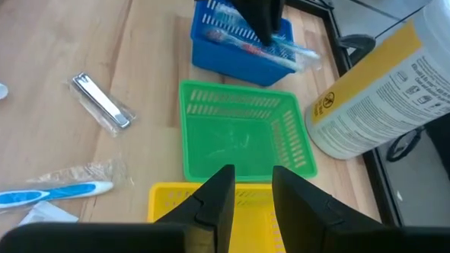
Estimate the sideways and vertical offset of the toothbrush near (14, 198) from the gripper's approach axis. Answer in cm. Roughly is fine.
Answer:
Move 20cm left and 7cm down.
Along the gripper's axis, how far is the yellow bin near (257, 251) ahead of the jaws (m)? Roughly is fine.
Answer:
0.11m along the approach axis.
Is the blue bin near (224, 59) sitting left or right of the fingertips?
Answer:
Easy: left.
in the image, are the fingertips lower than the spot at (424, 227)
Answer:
No.
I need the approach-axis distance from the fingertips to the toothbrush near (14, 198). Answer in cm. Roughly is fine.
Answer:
Close to 8cm.
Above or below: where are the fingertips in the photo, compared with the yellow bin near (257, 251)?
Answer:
The fingertips appear above the yellow bin near (257, 251) in the photo.
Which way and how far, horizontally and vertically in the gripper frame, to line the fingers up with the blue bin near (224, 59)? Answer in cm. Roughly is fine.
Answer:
The gripper should go 3cm left and 3cm up.
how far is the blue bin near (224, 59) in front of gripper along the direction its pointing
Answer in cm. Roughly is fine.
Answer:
Still 26cm.
